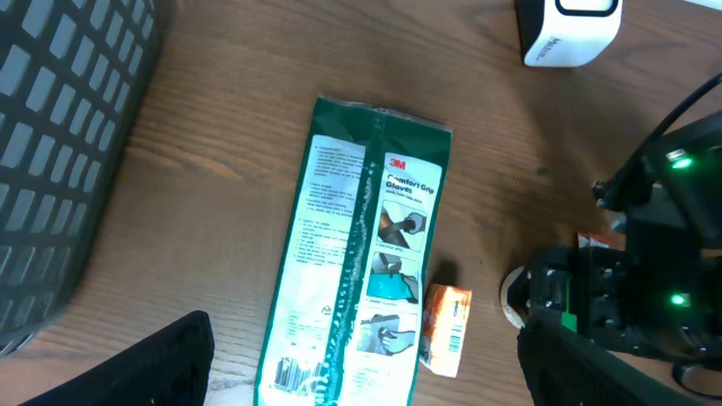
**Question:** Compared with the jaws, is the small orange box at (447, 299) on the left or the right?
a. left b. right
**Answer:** b

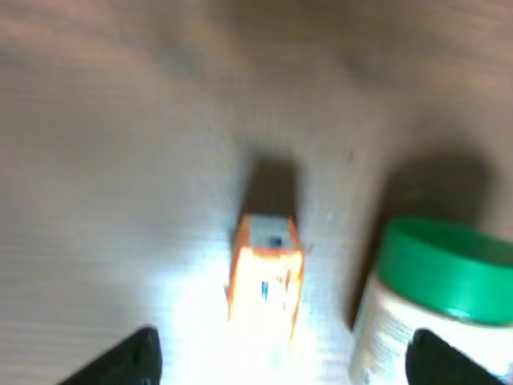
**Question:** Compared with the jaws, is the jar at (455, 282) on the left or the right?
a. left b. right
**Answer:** b

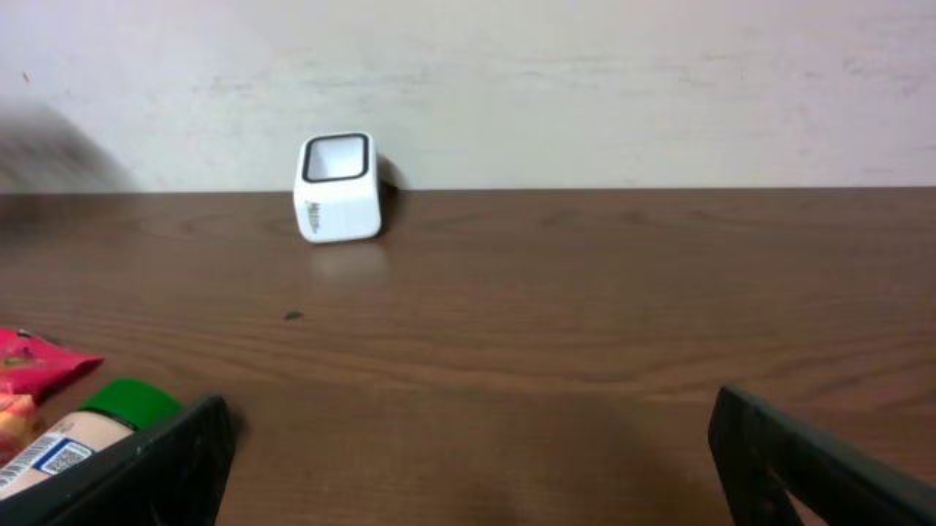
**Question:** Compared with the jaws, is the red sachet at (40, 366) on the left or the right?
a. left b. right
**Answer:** a

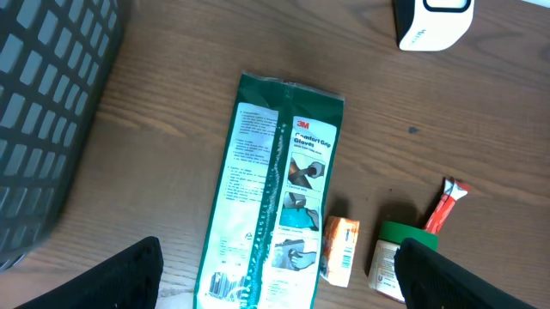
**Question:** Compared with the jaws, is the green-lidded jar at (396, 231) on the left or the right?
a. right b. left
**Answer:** a

